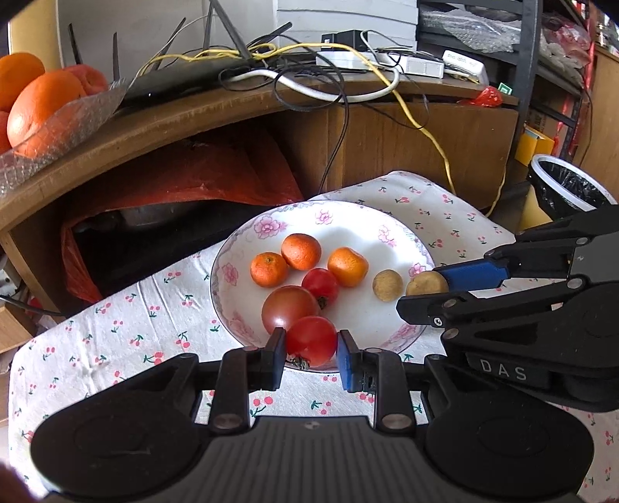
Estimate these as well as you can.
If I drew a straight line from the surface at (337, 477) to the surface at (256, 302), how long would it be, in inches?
Roughly 7.6 in.

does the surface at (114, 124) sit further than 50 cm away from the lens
no

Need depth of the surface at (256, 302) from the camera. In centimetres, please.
About 23.0 cm.

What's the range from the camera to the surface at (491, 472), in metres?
Estimated at 0.037 m.

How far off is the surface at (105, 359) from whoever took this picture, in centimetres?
That's 18.8 cm.

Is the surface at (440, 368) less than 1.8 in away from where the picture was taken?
no

